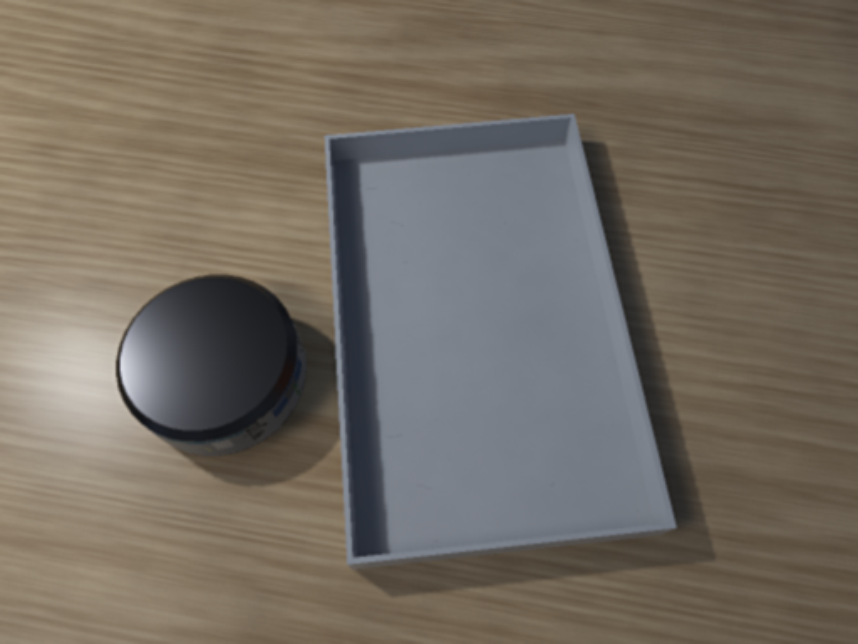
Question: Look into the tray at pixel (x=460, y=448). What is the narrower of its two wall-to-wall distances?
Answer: About 13.8 centimeters

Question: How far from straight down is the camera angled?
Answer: About 25 degrees

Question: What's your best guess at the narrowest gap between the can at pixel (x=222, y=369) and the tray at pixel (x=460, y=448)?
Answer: About 1.7 centimeters

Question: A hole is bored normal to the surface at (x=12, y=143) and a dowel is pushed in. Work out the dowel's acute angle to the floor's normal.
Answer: About 0 degrees

